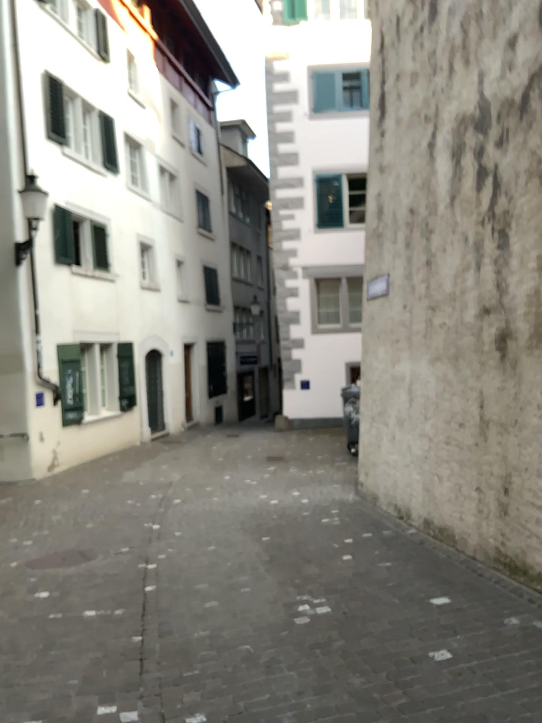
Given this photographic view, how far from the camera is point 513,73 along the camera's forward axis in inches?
164

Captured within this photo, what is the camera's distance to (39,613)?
14.3ft

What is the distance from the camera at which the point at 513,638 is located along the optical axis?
330 centimetres

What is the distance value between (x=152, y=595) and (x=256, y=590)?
2.62 ft

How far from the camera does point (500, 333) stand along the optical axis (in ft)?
14.4

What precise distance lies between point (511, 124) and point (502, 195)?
1.55 ft

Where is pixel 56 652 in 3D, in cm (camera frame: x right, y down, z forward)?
(-125, 175, 358)

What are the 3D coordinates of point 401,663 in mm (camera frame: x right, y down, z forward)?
(664, 1570, 3096)

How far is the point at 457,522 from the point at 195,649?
238 cm

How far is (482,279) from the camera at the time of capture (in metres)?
4.51

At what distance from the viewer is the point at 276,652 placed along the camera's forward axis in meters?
3.36

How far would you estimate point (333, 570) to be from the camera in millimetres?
4742

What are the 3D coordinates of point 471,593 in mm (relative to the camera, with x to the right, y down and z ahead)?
(1334, 1584, 4043)

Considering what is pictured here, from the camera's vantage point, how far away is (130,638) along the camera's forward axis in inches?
148

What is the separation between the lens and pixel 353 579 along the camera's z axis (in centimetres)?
450
